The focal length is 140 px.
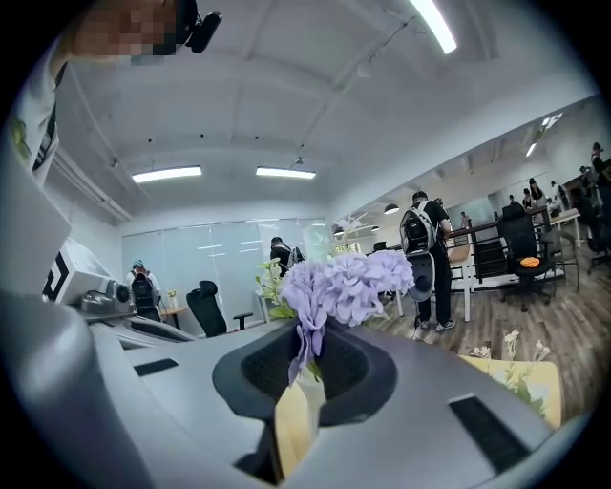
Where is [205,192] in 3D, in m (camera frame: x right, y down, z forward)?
(-2.692, -1.392, 3.213)

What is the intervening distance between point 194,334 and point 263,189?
4086 millimetres

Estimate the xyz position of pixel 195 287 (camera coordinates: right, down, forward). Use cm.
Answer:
(-252.7, 93.8, 269.2)

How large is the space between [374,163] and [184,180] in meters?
4.893

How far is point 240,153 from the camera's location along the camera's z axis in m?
2.858

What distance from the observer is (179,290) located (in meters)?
2.517

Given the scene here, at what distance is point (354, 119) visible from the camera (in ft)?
8.597

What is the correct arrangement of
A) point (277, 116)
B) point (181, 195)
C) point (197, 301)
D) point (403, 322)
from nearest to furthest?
point (197, 301) < point (403, 322) < point (277, 116) < point (181, 195)

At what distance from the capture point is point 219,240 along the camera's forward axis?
10.407 ft

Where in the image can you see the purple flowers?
(348,278)

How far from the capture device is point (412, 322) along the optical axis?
1.639 metres

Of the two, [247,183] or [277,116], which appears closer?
[277,116]

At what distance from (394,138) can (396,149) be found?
0.943 ft

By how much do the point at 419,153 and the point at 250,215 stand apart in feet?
13.630

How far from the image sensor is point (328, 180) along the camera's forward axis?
461.6cm

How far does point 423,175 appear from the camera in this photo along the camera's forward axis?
2.306 metres

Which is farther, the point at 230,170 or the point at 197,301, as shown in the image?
the point at 230,170

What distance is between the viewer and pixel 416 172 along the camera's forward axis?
2350 millimetres
